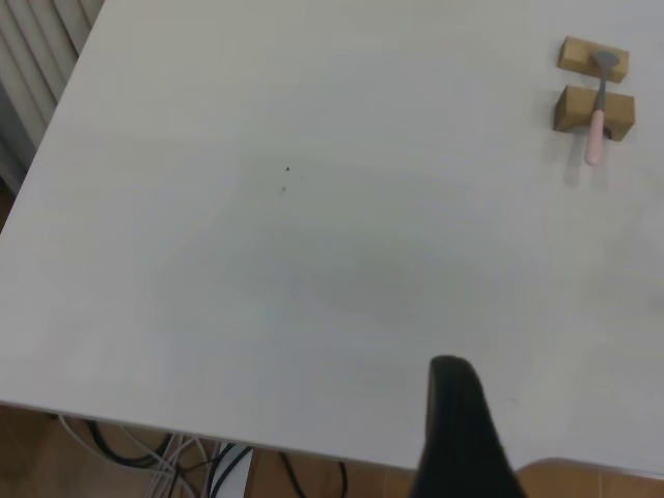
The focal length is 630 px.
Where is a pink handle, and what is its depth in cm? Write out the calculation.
Location: (596, 137)
Edges: (593, 165), (596, 110)
Apparent size = √((596 − 593)² + (165 − 110)²) = 55 px
True size ≈ 4.9 cm
Depth = focal length × true size / apparent size = 630 × 4.9 / 55 = 56.1 cm
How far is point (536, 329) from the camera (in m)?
0.50
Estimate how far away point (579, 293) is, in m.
0.52
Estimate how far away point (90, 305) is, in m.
0.50
